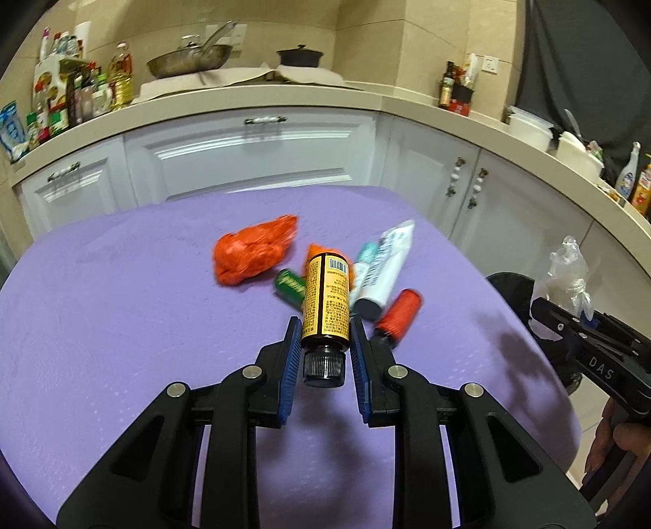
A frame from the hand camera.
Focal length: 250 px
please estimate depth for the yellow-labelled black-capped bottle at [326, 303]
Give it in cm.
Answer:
11.9 centimeters.
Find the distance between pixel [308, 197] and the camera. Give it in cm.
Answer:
38.0 centimeters.
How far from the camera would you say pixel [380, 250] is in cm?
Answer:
25.1 centimeters.
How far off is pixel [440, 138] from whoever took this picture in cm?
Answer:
59.7 centimeters.
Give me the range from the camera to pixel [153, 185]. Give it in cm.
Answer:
54.1 centimeters.
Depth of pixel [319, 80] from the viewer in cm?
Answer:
67.0 centimeters.
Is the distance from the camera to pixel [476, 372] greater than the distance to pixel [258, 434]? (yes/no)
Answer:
Yes.
